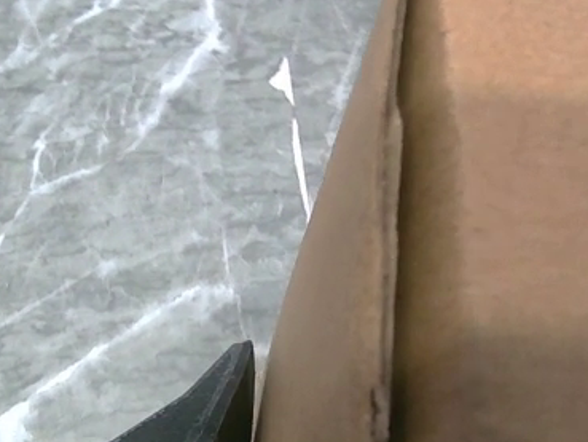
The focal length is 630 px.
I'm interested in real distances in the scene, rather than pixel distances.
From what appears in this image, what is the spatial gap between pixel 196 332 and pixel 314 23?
175 mm

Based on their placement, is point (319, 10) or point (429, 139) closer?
point (429, 139)

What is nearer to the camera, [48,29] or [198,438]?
[198,438]

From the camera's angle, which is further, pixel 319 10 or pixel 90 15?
pixel 319 10

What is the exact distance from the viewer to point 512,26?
71mm

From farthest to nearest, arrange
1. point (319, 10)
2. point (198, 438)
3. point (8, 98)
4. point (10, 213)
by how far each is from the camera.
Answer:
point (319, 10)
point (8, 98)
point (10, 213)
point (198, 438)

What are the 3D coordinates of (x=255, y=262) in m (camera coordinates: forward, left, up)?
(0.250, 0.015, -0.017)

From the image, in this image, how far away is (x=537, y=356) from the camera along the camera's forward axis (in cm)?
5.5

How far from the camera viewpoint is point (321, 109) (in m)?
0.296

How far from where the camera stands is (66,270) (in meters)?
0.237

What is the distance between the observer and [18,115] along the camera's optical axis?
27.0 cm

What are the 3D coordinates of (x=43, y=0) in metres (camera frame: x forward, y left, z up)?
(0.305, 0.117, 0.102)

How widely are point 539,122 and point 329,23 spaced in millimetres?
275

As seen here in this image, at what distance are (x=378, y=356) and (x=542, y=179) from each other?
24 millimetres

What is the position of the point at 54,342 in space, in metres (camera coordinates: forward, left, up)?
(0.222, 0.086, -0.044)

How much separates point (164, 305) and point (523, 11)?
0.616ft

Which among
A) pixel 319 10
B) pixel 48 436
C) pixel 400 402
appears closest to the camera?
pixel 400 402

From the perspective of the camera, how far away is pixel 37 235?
24.2 centimetres

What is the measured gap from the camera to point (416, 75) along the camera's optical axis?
2.75 inches

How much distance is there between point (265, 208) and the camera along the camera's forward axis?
10.37 inches

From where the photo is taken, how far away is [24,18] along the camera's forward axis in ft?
0.978

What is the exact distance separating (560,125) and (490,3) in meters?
0.016

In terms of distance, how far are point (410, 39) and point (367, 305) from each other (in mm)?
31
